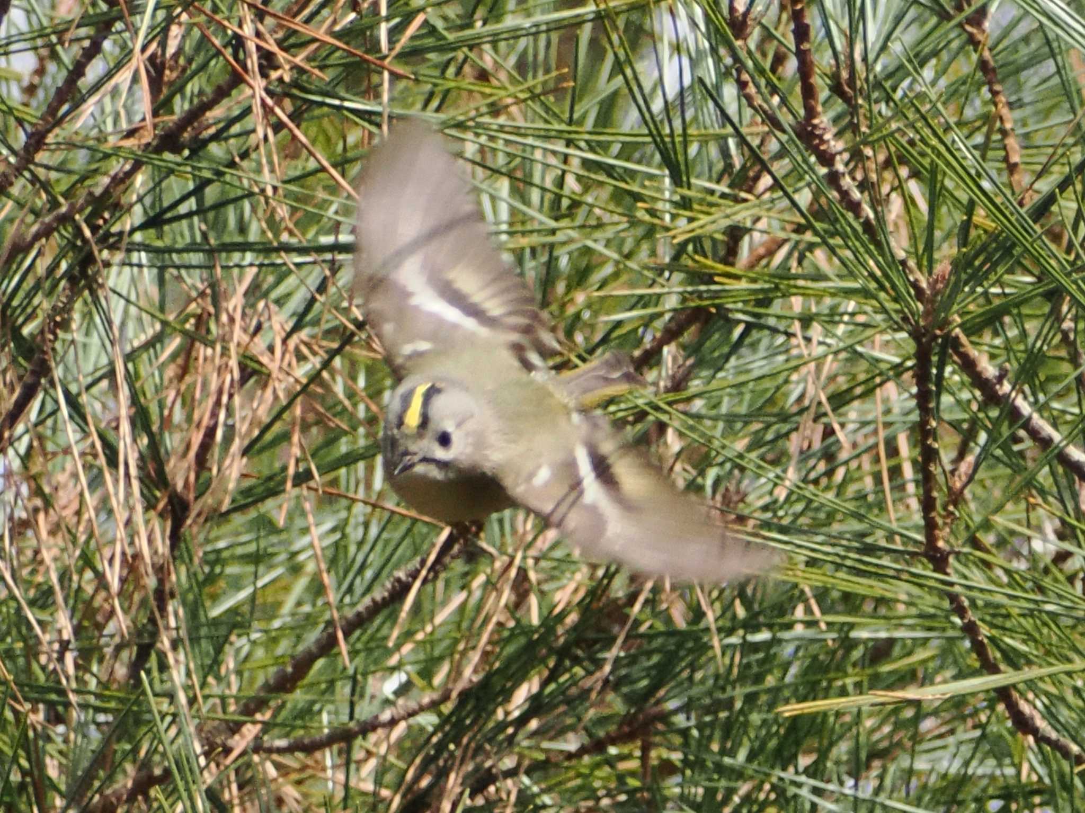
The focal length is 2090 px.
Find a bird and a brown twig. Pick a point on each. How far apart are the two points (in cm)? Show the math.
Bird: pixel (507, 384), depth ≈ 46.7 cm
Brown twig: pixel (358, 726), depth ≈ 39.4 cm
Gap across the image ≈ 7.0 cm
Depth gap = 46.7 - 39.4 = 7.3 cm
Distance = sqrt(gap across the image^2 + depth gap^2) = sqrt(7.0^2 + 7.3^2) = 10.1 cm
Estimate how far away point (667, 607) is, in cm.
42.9
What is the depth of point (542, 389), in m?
0.46
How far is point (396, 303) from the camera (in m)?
0.47
